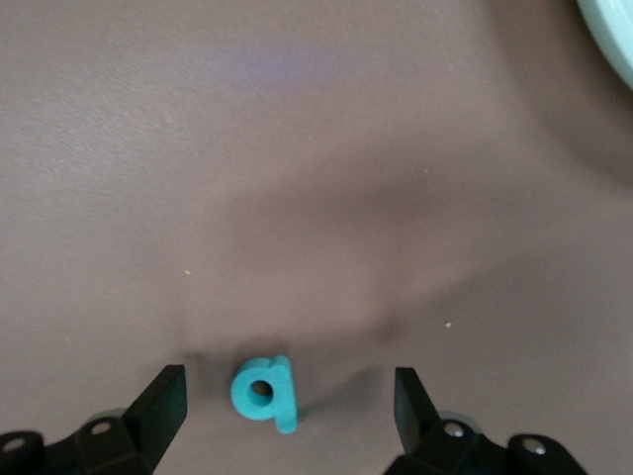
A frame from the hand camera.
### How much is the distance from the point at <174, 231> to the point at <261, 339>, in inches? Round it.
2

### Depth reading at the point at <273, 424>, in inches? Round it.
7

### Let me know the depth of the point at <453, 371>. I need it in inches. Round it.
7

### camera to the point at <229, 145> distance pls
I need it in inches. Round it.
6

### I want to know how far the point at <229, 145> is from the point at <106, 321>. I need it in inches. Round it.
3

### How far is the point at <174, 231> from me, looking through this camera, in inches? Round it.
6

